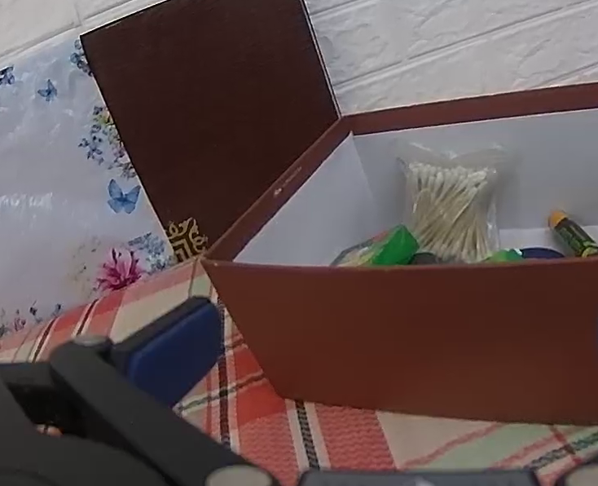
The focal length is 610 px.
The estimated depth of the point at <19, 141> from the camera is 555 mm.
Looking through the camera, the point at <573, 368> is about 240 mm away.
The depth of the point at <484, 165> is 359 mm.
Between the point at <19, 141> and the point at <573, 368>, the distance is 523 mm.
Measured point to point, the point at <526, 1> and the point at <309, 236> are 312 mm apart.
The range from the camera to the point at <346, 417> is 327 mm.
